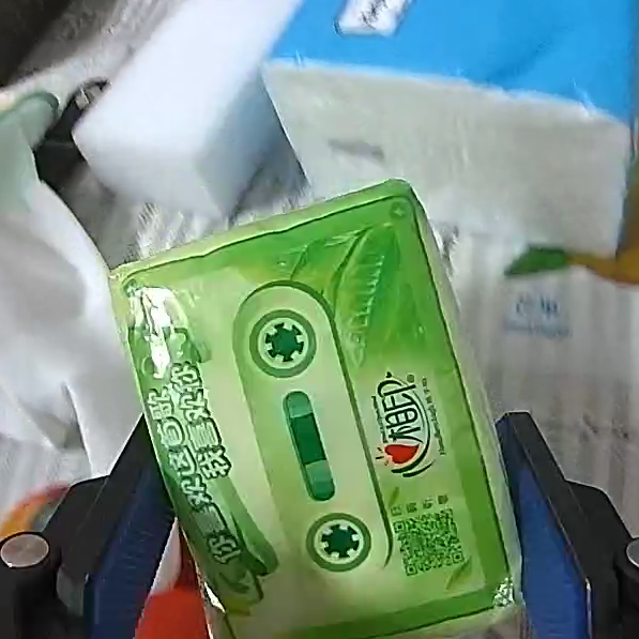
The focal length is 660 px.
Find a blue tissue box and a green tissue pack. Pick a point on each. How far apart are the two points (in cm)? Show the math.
Blue tissue box: at (463, 47), depth ≈ 13.8 cm
Green tissue pack: at (309, 390), depth ≈ 9.8 cm
Gap in the image plane ≈ 7.3 cm
Depth gap = 13.8 − 9.8 = 4.0 cm
Straight-line distance = √(gap in the image plane² + depth gap²) = √(7.3² + 4.0²) = 8.3 cm
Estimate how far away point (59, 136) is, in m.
0.221
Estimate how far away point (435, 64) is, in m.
0.138
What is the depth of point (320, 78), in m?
0.149
